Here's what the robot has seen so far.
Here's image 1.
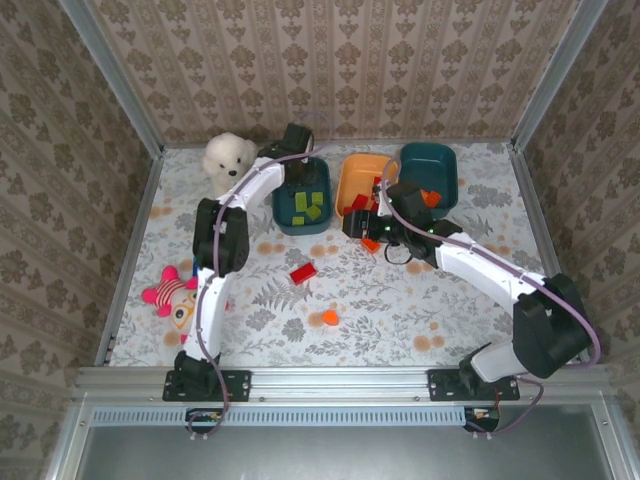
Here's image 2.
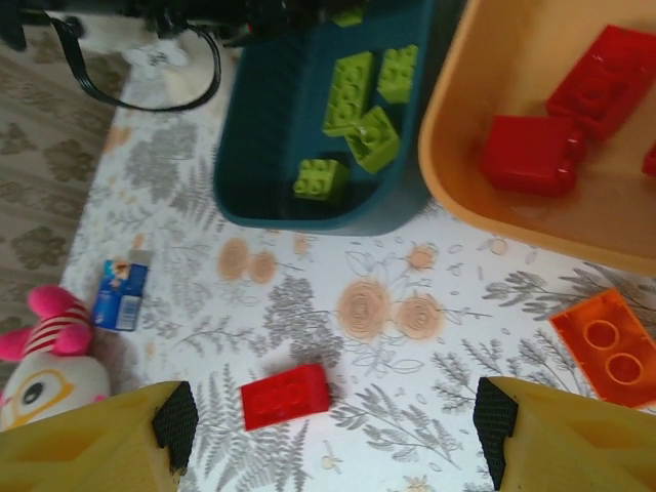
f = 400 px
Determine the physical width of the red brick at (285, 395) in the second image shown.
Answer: 3 cm
